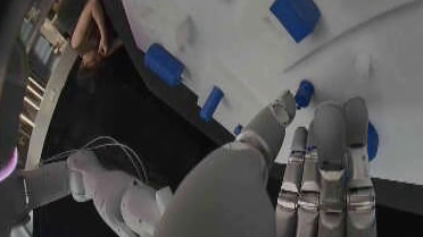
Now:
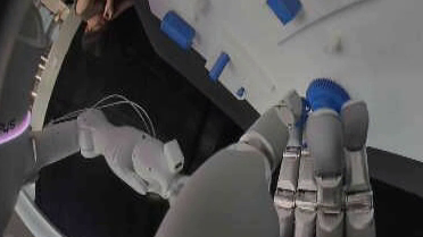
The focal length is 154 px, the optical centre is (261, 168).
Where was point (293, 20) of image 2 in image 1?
[309, 36]
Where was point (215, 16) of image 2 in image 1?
[203, 44]
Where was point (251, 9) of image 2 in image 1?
[248, 29]
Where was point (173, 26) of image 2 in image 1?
[158, 60]
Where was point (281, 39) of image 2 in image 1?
[287, 65]
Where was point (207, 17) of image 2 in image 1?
[194, 46]
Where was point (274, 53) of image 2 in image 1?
[278, 84]
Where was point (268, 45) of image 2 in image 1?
[270, 75]
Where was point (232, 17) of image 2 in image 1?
[224, 43]
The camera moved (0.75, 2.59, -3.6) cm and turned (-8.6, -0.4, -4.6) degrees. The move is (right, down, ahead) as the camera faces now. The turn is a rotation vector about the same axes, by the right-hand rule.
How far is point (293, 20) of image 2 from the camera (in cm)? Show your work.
In image 1: (309, 36)
Lens distortion: too large to triangulate
Estimated depth ≈ 10.7 cm
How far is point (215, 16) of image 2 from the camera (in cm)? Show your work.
In image 1: (203, 44)
Lens distortion: too large to triangulate
Estimated depth ≈ 16.4 cm
